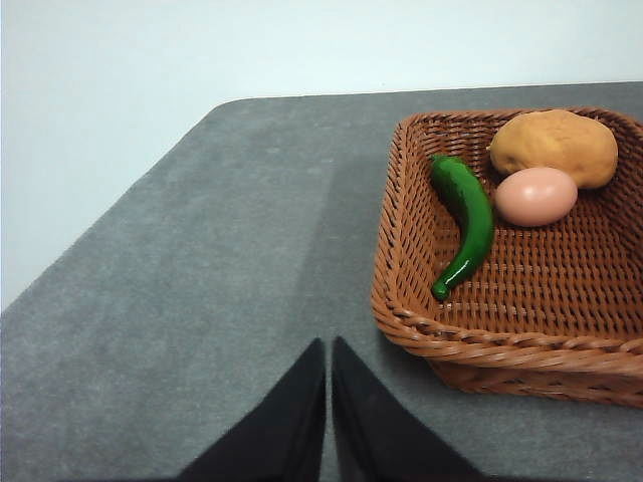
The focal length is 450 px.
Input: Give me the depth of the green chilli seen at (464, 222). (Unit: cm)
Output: ~32.9 cm.
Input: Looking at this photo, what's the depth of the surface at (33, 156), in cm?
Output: ~80.0 cm.
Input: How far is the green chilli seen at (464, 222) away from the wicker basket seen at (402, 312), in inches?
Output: ~5.6 in.
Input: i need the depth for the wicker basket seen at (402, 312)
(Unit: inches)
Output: ~8.3 in.
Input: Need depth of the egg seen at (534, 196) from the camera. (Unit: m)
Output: ~0.326 m.
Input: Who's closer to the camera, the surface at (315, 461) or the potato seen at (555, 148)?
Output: The surface at (315, 461).
